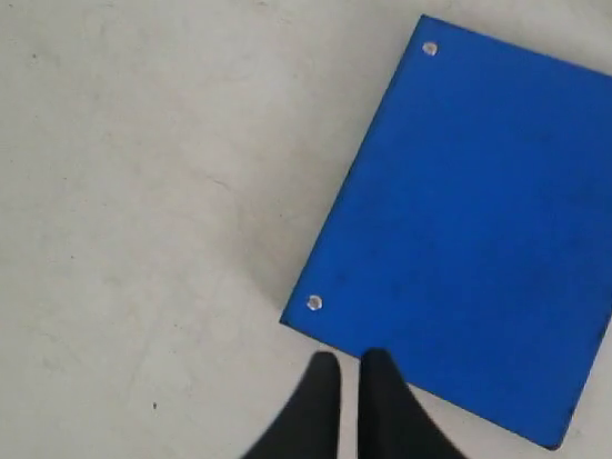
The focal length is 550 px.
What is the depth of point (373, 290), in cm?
29.0
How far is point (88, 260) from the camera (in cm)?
34.9
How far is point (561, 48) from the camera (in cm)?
31.8
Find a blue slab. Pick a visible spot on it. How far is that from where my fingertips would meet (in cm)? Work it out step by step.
Where the fingertips would meet: pixel (351, 390), depth ~ 12.0 cm
Blue slab: pixel (474, 250), depth ~ 28.5 cm
Ahead = object depth - fingertip depth = 28.5 - 12.0 = 16.5 cm
Right of the fingertips ~ 6.3 cm
Down from the fingertips ~ -2.9 cm
Total distance = sqrt(ahead**2 + right**2 + down**2) = sqrt(16.5**2 + 6.3**2 + (-2.9)**2) = 17.9 cm
